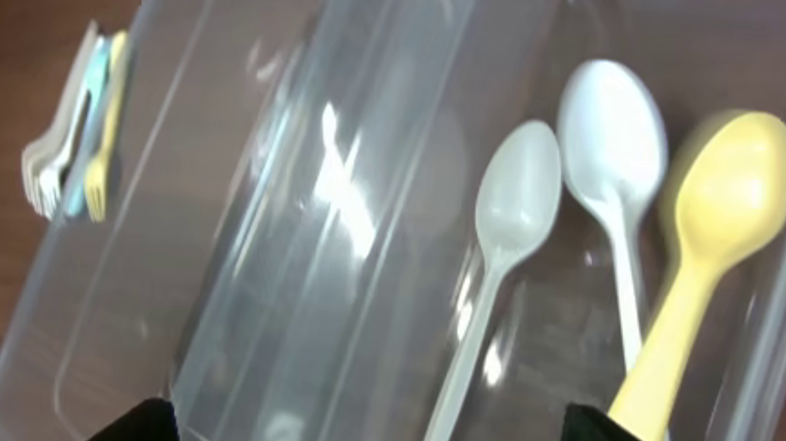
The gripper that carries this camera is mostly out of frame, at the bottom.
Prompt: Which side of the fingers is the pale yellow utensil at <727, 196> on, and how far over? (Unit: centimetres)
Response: For the pale yellow utensil at <727, 196>: 12.0 centimetres right.

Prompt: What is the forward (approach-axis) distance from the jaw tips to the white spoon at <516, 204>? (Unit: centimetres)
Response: 16.3 centimetres more.

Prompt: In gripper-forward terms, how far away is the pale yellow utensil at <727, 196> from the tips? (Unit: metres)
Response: Something like 0.111 metres.

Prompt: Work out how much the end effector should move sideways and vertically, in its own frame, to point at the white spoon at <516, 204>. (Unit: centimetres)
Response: Aligning the claw with the white spoon at <516, 204> in the end effector's frame takes 6.3 centimetres right and 3.1 centimetres down.

